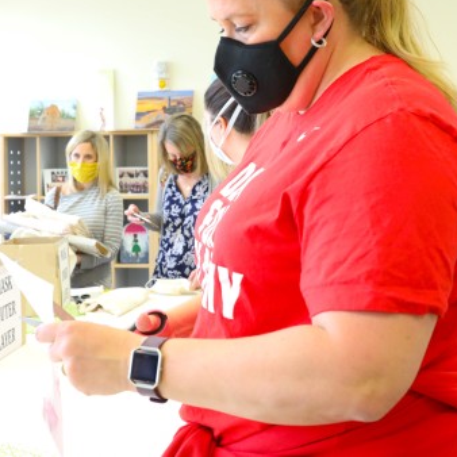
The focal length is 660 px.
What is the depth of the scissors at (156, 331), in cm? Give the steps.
Opposite edges: (133, 332), (161, 311)
Actual size across the view: about 5.7 cm
Apparent size = sqrt((161 - 133)^2 + (332 - 311)^2) = 35 px
Distance = focal length * actual size / apparent size = 660 * 5.7 / 35 = 107.5 cm
